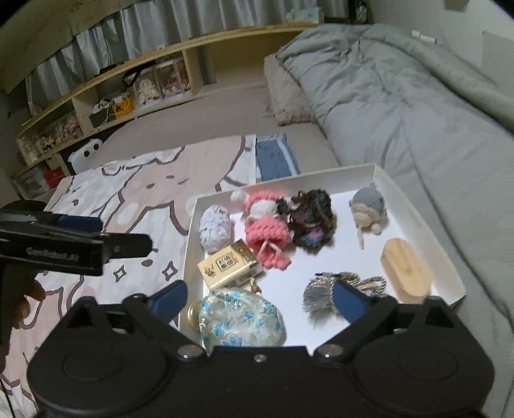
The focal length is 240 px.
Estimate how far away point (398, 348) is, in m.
0.050
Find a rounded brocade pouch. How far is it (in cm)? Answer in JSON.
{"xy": [234, 317], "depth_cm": 24.6}
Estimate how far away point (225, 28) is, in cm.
99.7
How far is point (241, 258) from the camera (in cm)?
30.4
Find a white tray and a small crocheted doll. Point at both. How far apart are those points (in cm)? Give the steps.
White tray: pixel (282, 288), depth ≈ 29.5 cm
Small crocheted doll: pixel (266, 231), depth ≈ 30.9 cm
Difference across the image ≈ 7.5 cm
Depth difference = 30.9 − 29.5 = 1.4 cm
Total distance = √(difference across the image² + depth difference²) = √(7.5² + 1.4²) = 7.6 cm
